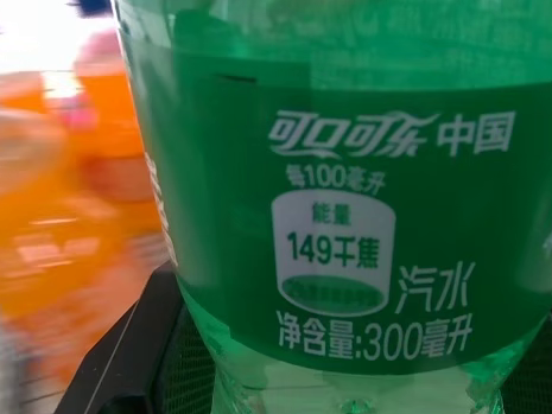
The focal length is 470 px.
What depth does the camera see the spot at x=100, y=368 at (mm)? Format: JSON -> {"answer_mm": 63}
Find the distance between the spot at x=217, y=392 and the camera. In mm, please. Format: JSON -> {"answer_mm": 76}
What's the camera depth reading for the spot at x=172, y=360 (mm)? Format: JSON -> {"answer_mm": 64}
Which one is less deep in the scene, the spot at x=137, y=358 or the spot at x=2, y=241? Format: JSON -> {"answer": "spot at x=137, y=358"}
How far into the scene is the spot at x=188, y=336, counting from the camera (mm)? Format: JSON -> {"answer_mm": 69}
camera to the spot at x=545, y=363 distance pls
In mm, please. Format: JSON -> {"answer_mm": 65}
